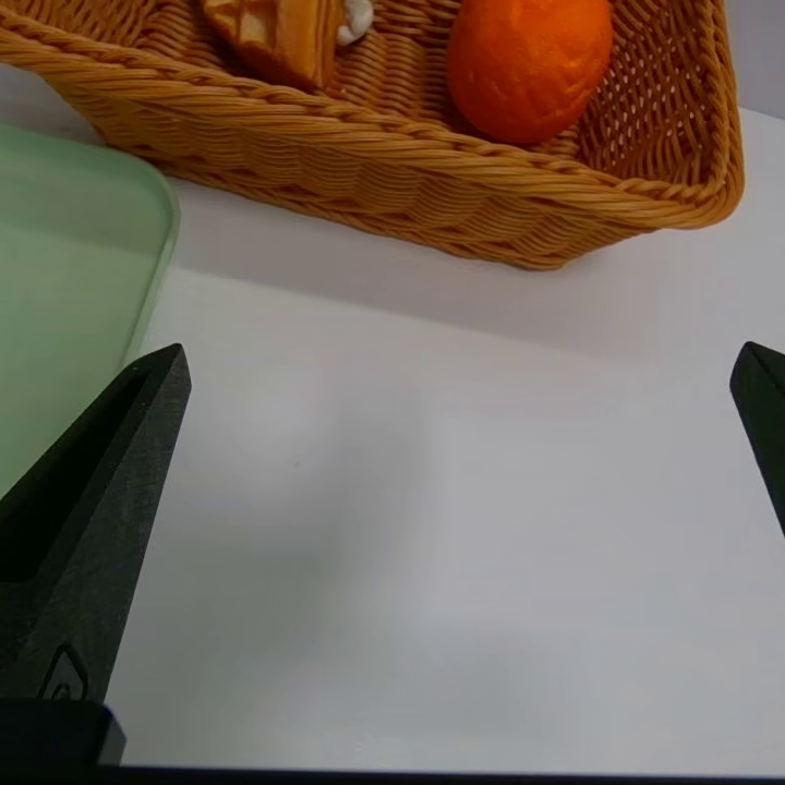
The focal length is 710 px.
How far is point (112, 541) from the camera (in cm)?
8.8
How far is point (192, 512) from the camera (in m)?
0.256
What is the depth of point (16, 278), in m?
0.279
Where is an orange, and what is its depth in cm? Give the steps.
Position in the image: (529, 45)
Opposite edges: (447, 72), (604, 72)
Size in pixels = 604 - 447 = 157 px
Real size ≈ 7.0 cm
Depth = focal length * real size / size in pixels = 710 * 7.0 / 157 = 31.7 cm
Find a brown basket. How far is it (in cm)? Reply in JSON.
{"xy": [370, 159], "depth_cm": 24.5}
